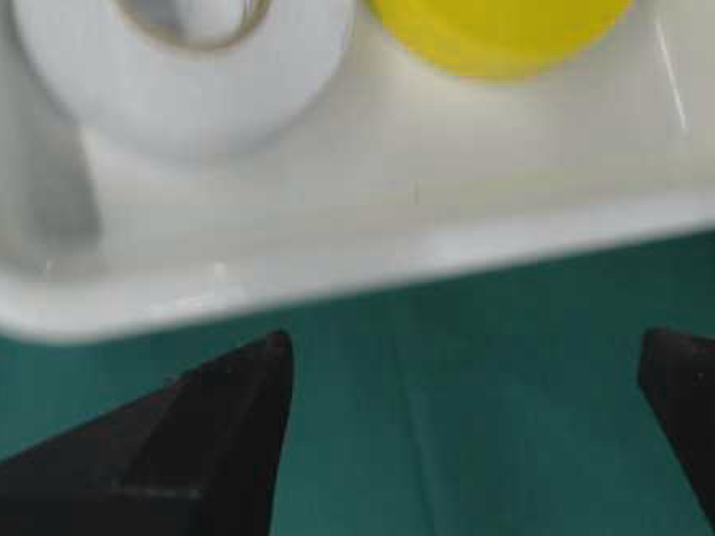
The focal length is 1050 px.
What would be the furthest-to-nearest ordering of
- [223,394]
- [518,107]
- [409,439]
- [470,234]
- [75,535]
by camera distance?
[518,107] → [409,439] → [470,234] → [223,394] → [75,535]

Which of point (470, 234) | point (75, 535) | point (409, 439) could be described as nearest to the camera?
point (75, 535)

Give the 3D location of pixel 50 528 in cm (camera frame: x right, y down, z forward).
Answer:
(-2.4, 2.1, 8.1)

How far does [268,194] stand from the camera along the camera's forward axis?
0.25 m

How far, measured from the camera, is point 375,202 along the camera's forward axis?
0.859 ft

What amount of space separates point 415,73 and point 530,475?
0.346 ft

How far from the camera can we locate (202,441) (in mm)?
101

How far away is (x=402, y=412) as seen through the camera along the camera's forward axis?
25.3cm

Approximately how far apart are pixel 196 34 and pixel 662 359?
0.14m

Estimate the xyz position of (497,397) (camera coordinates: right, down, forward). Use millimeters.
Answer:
(35, 32, 262)

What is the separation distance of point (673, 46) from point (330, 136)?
0.10m

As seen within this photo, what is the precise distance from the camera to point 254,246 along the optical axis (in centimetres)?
24.9

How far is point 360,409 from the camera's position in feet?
0.82

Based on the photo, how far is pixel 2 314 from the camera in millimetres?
188

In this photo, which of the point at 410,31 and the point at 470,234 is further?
the point at 410,31

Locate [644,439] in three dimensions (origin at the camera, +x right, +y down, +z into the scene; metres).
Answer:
(0.074, 0.044, 0.273)

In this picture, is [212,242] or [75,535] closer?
[75,535]

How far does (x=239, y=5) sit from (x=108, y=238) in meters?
0.07

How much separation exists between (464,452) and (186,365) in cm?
7.2

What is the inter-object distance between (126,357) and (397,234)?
0.07 meters

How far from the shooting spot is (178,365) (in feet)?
0.78

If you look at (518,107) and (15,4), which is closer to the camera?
(15,4)

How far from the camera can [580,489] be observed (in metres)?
0.27
